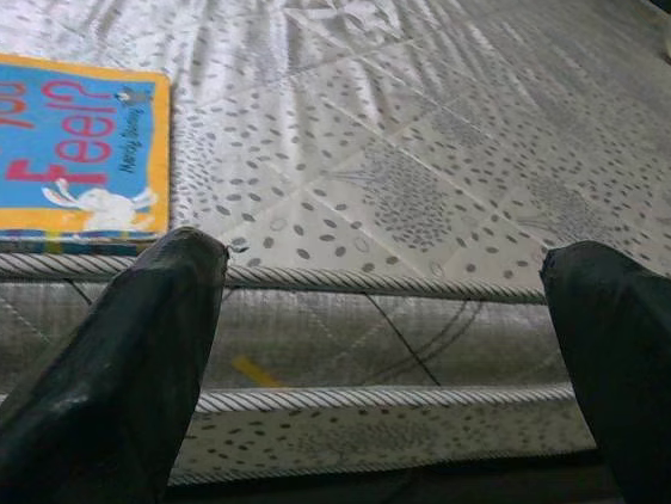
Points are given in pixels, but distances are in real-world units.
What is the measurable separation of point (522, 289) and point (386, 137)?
158 mm

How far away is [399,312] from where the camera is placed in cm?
27.6

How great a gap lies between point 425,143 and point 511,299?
0.502ft

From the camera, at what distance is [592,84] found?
0.629 m

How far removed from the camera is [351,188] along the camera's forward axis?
12.82 inches

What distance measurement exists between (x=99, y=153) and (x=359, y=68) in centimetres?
26.0

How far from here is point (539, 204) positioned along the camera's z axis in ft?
1.244

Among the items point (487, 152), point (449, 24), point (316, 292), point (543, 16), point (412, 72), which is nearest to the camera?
point (316, 292)

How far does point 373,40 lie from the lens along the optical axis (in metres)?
0.508

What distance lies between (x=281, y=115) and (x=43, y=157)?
0.527 feet

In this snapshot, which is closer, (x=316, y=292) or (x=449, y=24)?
(x=316, y=292)

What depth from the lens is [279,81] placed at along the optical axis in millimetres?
395

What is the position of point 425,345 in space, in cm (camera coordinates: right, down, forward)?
(5.3, 5.4, 28.4)

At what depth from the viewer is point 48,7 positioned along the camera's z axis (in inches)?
14.92

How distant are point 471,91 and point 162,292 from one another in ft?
1.584

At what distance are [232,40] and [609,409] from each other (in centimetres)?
42.4

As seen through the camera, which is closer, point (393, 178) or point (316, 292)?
point (316, 292)

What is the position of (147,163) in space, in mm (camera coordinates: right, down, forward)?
(-110, -52, 286)

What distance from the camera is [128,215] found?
256mm

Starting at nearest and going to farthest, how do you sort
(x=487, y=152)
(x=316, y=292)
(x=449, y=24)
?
(x=316, y=292) < (x=487, y=152) < (x=449, y=24)

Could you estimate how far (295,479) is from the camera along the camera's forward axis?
0.394m

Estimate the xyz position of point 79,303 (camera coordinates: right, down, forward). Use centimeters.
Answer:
(-11.9, 2.4, 22.9)

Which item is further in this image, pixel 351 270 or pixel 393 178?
pixel 393 178
